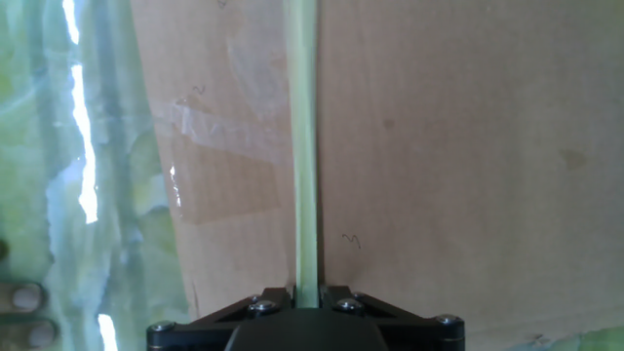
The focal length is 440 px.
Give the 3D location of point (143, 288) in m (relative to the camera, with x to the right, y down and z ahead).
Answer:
(-0.103, 0.070, 0.266)

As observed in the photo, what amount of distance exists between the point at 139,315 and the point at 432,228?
0.602ft

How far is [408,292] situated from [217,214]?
0.402ft

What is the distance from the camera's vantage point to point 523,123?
10.25 inches

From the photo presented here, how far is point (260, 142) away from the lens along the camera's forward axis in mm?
258

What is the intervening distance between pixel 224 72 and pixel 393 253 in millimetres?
146

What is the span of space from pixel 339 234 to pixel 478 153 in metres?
0.095

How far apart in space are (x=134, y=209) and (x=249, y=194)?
0.230ft

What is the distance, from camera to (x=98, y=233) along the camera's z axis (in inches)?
10.46

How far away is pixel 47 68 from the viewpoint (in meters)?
0.262

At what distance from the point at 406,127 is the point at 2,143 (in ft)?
0.790

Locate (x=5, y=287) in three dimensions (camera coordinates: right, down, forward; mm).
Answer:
(-182, 68, 259)

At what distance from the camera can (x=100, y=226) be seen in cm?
26.6

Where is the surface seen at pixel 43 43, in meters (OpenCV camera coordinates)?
(-0.160, -0.076, 0.261)

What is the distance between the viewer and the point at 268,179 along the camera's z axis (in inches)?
10.22

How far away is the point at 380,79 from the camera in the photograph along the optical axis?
0.844 feet

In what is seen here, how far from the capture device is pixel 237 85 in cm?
25.7

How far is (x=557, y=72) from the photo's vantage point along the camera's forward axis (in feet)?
0.849
